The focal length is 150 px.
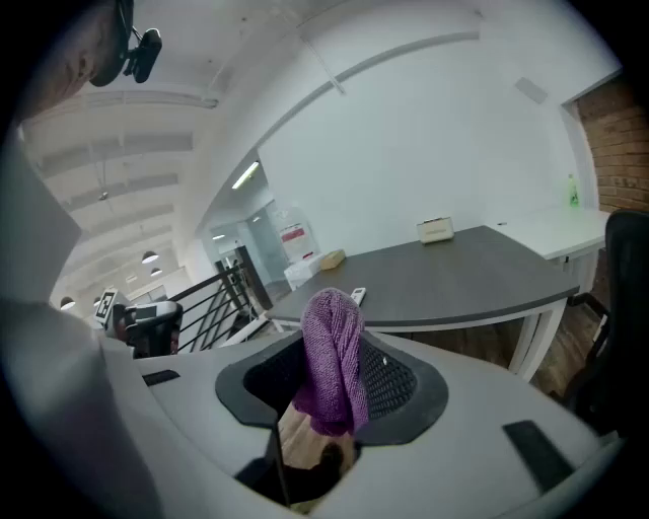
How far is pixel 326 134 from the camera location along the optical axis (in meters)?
1.00

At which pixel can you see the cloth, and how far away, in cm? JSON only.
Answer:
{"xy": [334, 358], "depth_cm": 8.7}

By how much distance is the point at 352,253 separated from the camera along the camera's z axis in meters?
1.26

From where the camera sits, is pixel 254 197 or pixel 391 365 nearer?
pixel 391 365

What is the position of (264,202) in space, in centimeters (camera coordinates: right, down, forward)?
(-176.6, -146.5, 377.3)

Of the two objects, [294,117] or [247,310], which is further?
[247,310]

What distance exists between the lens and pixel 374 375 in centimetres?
7.2

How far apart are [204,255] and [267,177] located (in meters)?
3.78

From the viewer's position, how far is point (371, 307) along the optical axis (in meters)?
0.49

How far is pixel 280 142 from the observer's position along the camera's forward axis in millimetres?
1192

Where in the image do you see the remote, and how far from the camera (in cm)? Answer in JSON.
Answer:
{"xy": [358, 296], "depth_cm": 56.2}

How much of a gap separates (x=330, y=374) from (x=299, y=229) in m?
1.17

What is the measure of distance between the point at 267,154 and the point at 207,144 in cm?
153.1

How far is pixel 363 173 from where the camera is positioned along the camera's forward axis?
39.15 inches

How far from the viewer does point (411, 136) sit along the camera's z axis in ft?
2.49

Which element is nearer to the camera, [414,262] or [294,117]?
[414,262]

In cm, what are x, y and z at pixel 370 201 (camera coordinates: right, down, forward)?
(28.8, -40.1, 104.3)

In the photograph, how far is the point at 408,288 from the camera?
0.51 metres

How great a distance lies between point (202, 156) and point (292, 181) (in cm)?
213.3
